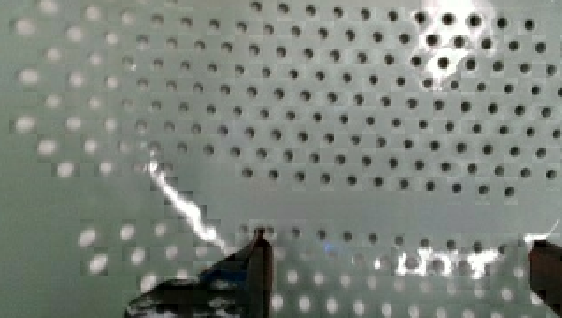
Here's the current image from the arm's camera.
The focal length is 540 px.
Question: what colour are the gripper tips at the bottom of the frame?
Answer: Mostly black or dark brown

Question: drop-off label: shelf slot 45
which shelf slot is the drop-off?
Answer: The drop-off is shelf slot 45.

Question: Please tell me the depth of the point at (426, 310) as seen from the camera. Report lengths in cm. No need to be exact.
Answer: ~18 centimetres

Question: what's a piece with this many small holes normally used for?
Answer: It's normally used for draining liquid away from food or other solids.

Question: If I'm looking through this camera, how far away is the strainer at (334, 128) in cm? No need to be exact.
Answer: ~18 centimetres

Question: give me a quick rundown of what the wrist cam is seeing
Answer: A smooth surface covered in rows of small round holes fills the view, with bright glare patches at the top right and along a curved edge. Two gripper tips poke in at the bottom. Some holes look dark and others look bright.

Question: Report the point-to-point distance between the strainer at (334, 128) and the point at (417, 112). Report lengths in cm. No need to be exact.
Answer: ~3 centimetres

